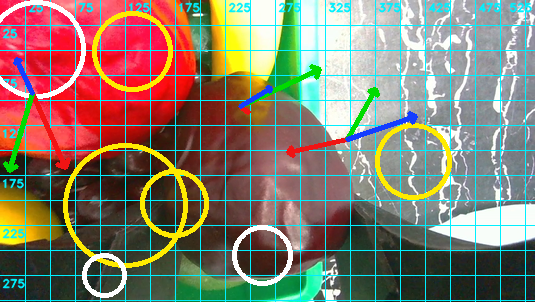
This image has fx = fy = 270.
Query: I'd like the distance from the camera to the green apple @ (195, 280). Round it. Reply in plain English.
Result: 16 centimeters.
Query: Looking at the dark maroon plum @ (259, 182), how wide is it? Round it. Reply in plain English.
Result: 7 centimeters
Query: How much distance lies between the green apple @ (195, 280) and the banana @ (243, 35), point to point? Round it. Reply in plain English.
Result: I'd say 14 centimeters.
